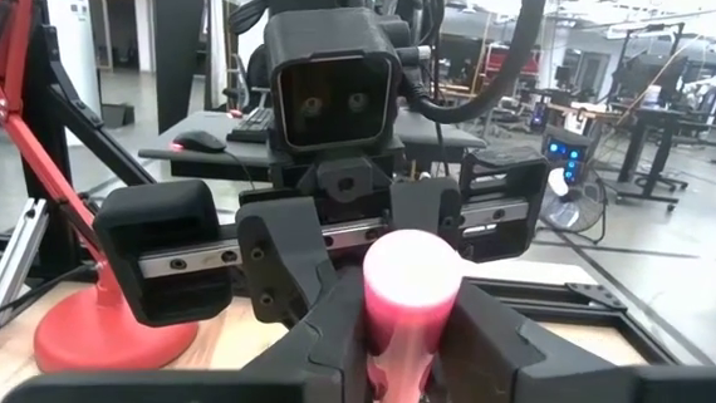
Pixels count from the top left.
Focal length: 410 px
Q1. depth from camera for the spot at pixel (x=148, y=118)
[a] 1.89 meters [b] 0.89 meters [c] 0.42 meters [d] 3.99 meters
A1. d

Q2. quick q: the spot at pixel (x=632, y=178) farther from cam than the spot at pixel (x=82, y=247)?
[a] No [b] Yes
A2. b

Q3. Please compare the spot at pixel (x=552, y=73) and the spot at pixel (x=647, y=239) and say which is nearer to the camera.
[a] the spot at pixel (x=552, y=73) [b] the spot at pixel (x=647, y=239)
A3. b

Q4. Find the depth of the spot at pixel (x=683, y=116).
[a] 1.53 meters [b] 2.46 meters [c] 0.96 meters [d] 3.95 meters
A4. d

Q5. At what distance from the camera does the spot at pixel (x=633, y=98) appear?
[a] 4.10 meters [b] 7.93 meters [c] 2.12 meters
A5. a

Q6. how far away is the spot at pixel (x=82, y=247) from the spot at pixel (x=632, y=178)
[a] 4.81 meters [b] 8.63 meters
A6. a

